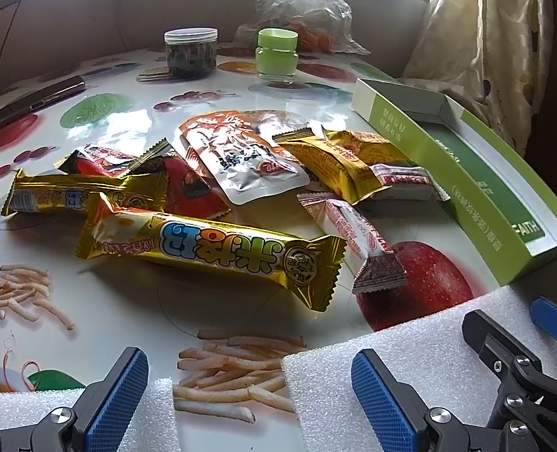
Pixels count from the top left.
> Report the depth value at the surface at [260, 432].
That's 3.8 in.
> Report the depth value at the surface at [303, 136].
That's 8.2 in.
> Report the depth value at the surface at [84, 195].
That's 5.8 in.
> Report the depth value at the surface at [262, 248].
That's 5.2 in.
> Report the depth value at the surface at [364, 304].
That's 5.8 in.
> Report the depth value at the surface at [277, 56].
That's 13.5 in.
